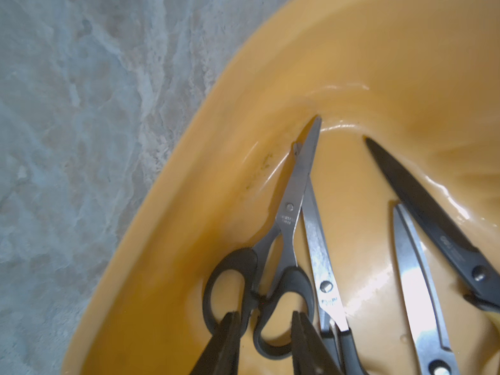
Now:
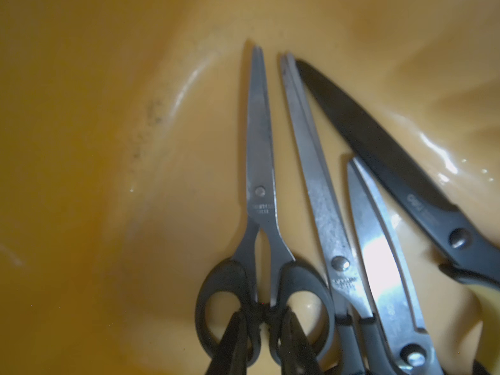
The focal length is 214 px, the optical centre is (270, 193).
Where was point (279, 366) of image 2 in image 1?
on the gripper
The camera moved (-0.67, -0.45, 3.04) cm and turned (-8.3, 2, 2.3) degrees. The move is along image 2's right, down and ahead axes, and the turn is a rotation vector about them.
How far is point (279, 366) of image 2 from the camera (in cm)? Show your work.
Match in image 1: it moves with the camera, so can't triangulate
Depth by eye ≈ 6.1 cm
